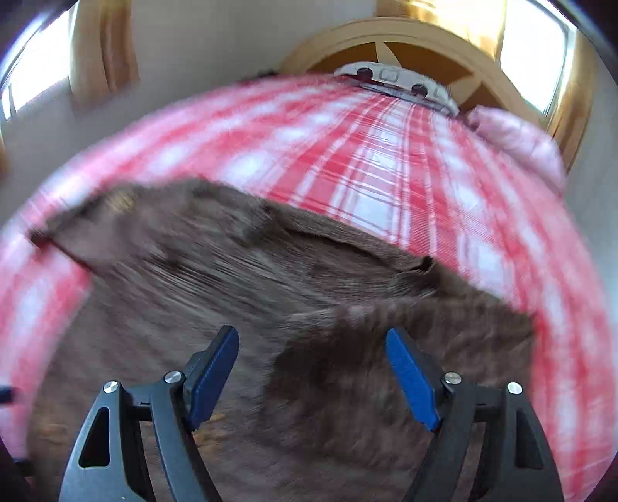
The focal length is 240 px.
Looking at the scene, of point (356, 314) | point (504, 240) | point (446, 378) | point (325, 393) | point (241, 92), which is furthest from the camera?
point (241, 92)

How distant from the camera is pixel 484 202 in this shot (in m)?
0.348

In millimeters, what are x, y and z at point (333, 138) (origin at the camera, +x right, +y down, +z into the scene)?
(44, -250, 419)

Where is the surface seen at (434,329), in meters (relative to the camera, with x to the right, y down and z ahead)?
(0.107, 0.056, 0.180)

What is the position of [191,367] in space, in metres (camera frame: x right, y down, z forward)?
(-0.048, 0.041, 0.080)

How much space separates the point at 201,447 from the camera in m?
0.111

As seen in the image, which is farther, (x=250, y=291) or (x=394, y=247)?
(x=394, y=247)

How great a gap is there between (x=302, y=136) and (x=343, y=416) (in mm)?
450

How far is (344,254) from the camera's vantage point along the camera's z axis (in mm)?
224

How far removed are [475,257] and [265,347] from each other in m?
0.268

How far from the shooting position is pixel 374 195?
29.8 cm

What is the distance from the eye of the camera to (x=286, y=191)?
28.2 cm

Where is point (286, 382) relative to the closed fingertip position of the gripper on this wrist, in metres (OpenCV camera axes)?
(-0.018, 0.044, 0.021)

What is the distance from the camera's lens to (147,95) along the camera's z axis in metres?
0.835

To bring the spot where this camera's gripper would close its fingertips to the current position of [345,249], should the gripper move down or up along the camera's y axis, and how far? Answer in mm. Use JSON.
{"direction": "up", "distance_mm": 52}

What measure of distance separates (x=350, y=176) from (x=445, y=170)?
24.4 centimetres

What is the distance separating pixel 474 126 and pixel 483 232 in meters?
0.909

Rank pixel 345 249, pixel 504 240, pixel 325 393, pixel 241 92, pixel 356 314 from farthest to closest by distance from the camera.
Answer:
pixel 241 92, pixel 504 240, pixel 345 249, pixel 356 314, pixel 325 393

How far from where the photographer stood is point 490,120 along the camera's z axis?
0.686 m

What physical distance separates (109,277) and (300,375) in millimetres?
214

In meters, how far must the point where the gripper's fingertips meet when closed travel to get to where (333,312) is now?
0.059

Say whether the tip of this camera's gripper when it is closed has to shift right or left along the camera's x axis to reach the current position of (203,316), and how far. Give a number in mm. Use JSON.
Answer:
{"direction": "left", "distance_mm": 87}

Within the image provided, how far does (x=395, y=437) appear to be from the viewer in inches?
4.93

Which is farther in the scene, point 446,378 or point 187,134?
point 187,134

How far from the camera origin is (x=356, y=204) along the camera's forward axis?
0.279 metres

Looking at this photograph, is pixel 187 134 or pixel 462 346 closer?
pixel 462 346

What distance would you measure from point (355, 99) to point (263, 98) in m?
0.343
